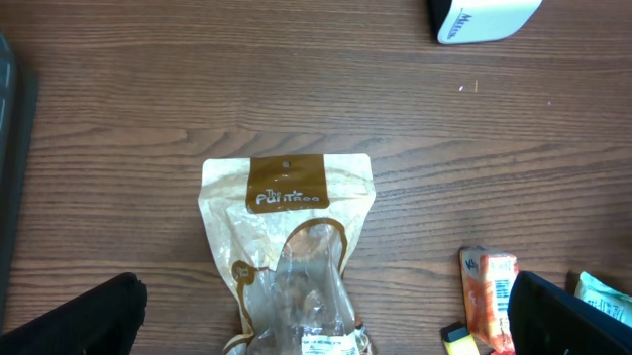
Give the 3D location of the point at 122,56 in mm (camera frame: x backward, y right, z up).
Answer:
(-318, -189, 118)

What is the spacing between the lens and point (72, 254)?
11.33 inches

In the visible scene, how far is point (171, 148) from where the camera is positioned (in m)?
0.31

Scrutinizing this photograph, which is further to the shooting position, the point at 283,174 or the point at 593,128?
the point at 593,128

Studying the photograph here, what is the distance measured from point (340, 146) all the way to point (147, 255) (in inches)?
7.95

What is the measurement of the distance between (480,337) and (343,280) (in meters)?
0.13

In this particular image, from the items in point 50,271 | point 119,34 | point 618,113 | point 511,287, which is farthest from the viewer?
point 618,113

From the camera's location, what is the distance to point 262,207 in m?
0.27

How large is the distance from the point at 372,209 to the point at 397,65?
151 millimetres

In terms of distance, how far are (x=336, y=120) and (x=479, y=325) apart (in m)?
0.22

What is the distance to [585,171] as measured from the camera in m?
0.33

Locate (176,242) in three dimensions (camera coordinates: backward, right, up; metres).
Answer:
(-0.295, -0.126, -0.059)

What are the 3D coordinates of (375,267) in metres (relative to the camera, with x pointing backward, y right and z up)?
(-0.304, 0.055, -0.084)

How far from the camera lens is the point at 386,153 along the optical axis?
0.32 meters

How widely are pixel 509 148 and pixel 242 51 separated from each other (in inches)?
11.27

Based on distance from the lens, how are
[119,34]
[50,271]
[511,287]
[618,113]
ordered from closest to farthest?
[511,287] < [50,271] < [119,34] < [618,113]

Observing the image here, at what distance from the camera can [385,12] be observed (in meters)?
0.34

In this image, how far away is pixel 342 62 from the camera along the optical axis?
13.08 inches

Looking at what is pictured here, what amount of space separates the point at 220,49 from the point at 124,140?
0.13 meters

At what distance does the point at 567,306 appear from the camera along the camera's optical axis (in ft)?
0.21

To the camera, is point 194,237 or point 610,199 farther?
point 610,199

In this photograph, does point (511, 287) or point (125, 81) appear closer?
point (511, 287)

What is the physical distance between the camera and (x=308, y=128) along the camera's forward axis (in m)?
0.32
